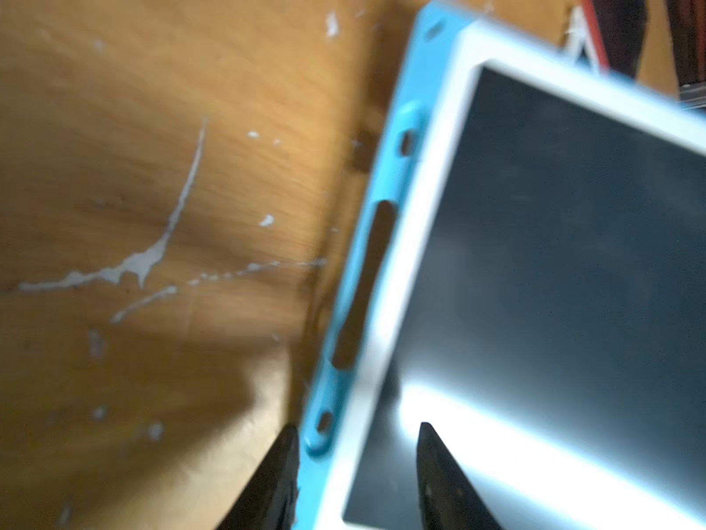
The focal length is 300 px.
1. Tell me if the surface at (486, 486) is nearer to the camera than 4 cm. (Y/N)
N.
